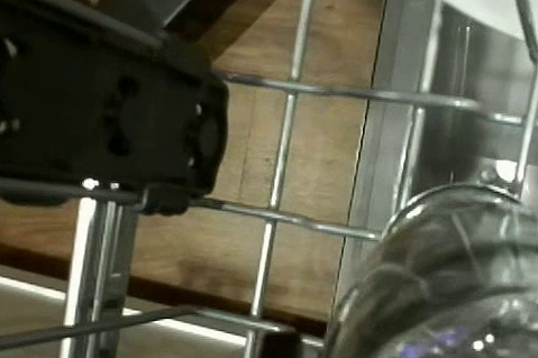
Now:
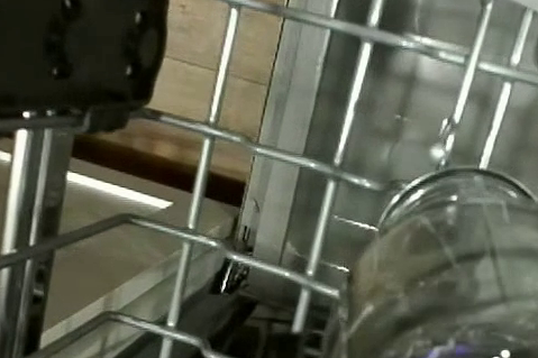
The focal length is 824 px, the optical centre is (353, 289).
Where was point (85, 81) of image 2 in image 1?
[145, 162]
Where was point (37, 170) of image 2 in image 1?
[99, 253]
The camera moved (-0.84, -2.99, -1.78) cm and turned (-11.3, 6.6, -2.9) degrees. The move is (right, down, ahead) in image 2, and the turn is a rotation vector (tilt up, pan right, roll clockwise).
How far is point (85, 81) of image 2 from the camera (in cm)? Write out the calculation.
In image 1: (145, 162)
Lens distortion: small
With the camera's turn undone = (145, 162) rotated by (11.3, -6.6, 2.9) degrees = (37, -35)
Disparity in y = -35 - 81 = -116 px
Pixels from centre = -35 - 289 = -324 px
Depth = (focal length × move down - pixels from centre × move ahead) / disparity = (824 × (-2.99) - (-324) × (-1.78)) / (-116) = (-2463.76 - 576.72) / (-116) = -3040.48 / (-116) = 26.2 cm
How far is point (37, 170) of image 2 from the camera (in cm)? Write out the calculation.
In image 1: (99, 253)
Lens distortion: small
With the camera's turn undone = (99, 253) rotated by (11.3, -6.6, 2.9) degrees = (-13, 64)
Disparity in y = 64 - 170 = -106 px
Pixels from centre = 64 - 289 = -225 px
Depth = (focal length × move down - pixels from centre × move ahead) / disparity = (824 × (-2.99) - (-225) × (-1.78)) / (-106) = (-2463.76 - 400.5) / (-106) = -2864.26 / (-106) = 27.0 cm
